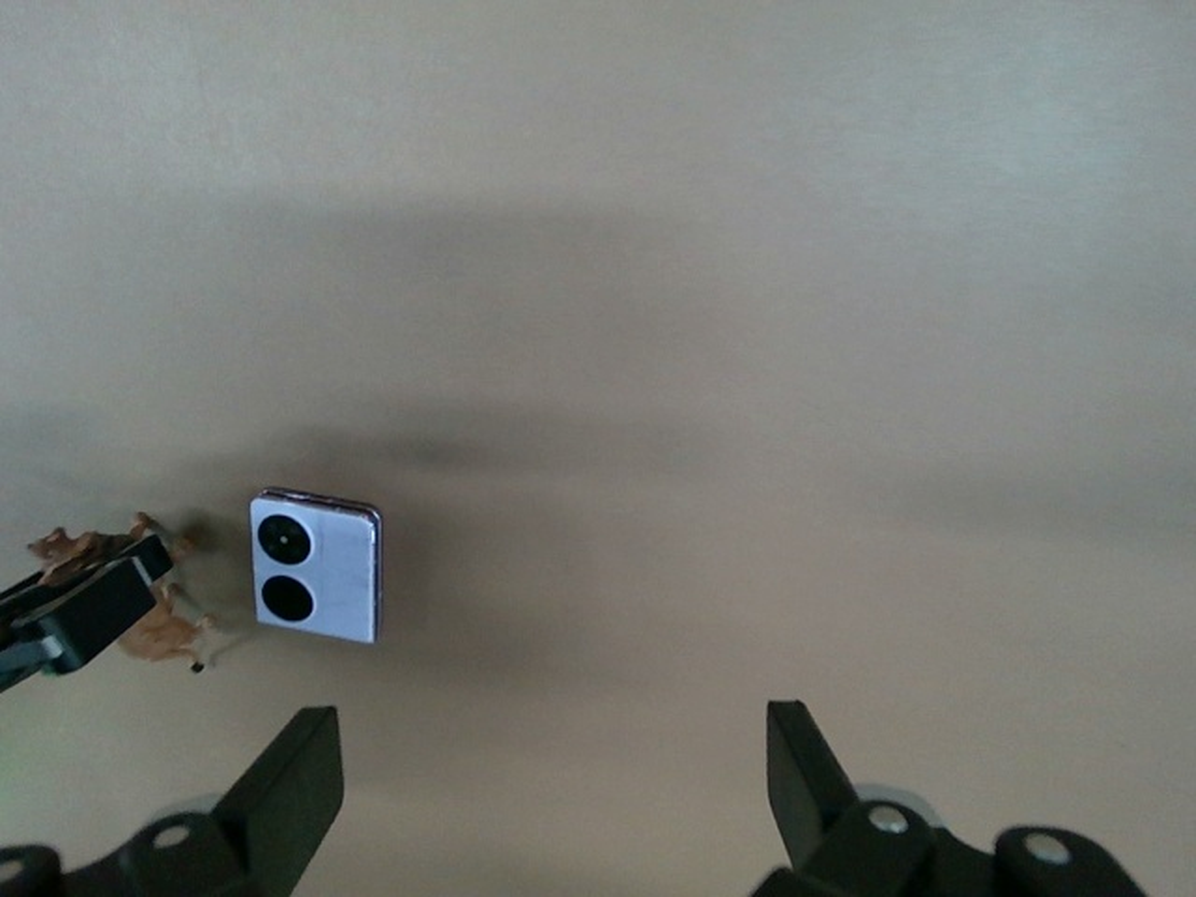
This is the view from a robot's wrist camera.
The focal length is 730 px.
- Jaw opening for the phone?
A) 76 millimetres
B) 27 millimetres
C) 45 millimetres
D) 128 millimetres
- A
